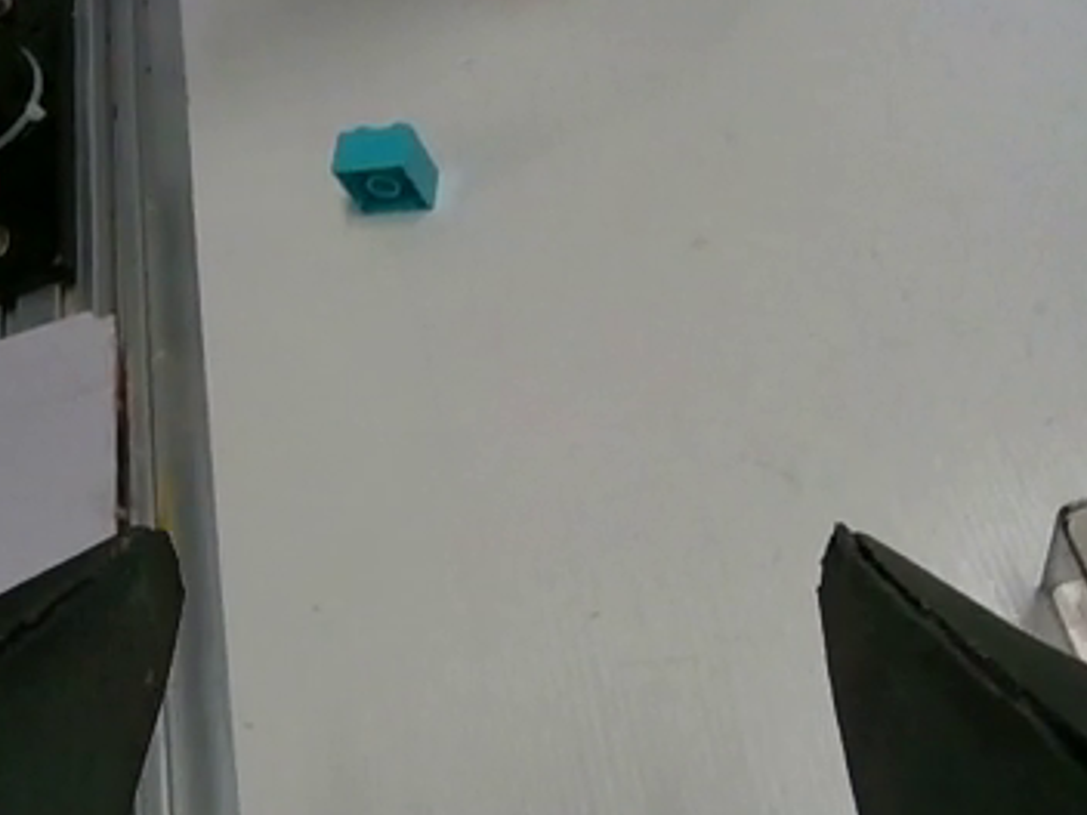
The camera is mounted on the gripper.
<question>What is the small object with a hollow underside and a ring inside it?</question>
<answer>It is a teal toy building brick.</answer>
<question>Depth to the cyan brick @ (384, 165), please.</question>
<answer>46.8 cm</answer>
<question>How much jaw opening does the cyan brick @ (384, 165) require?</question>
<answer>4.2 cm</answer>
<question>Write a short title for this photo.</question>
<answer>Gripper Above a White Tabletop</answer>
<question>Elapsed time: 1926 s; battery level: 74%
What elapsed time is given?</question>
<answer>1926 s</answer>
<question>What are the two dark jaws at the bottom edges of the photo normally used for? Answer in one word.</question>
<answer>Gripping</answer>
